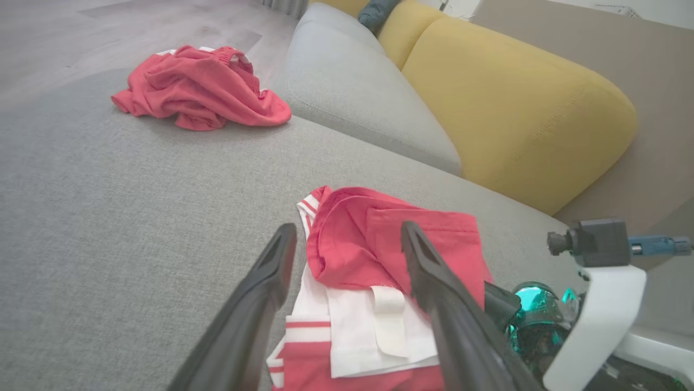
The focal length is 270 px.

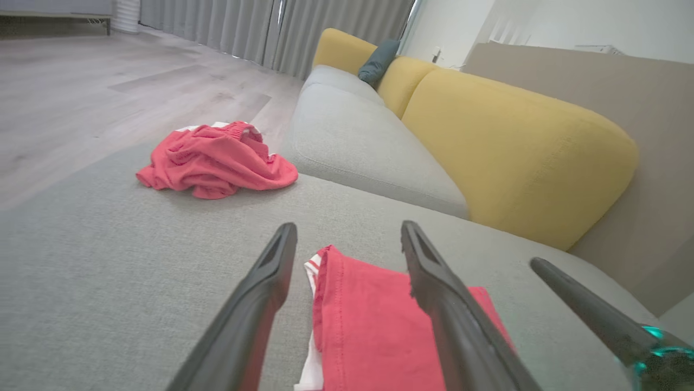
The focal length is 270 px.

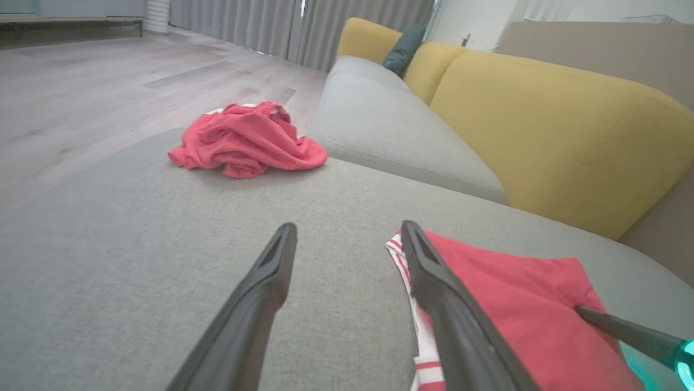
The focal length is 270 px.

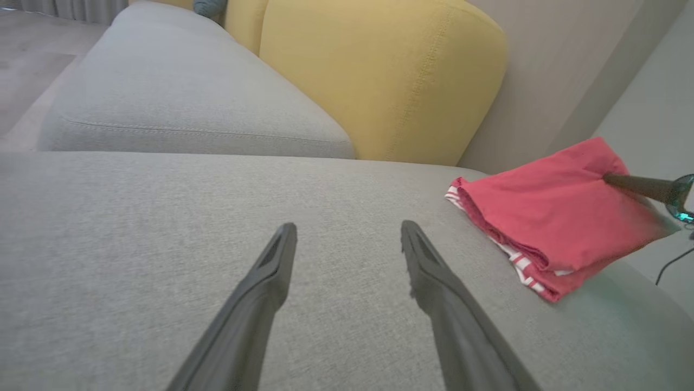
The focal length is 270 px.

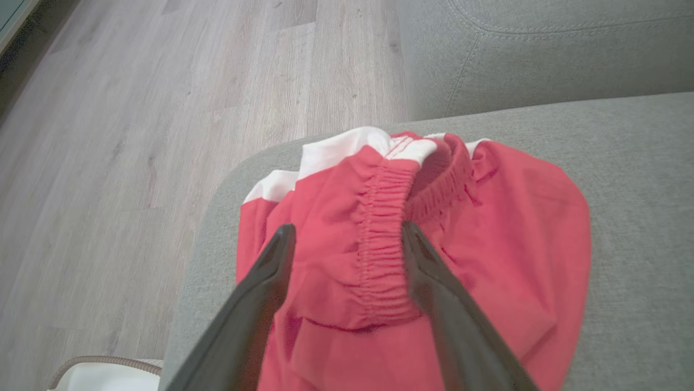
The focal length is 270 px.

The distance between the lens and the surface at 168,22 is 1064 millimetres.
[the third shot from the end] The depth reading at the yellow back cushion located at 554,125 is 672 millimetres.
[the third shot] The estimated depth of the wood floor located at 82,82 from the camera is 1240 millimetres.
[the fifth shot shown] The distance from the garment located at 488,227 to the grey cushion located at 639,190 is 100 millimetres.
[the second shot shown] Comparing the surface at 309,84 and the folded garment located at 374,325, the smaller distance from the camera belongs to the folded garment located at 374,325.
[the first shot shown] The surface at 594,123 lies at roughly 609 millimetres from the camera.
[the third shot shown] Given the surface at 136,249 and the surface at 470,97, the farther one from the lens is the surface at 470,97.
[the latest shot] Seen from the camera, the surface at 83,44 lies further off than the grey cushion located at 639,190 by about 1057 millimetres.
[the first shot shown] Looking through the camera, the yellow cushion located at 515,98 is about 710 millimetres away.
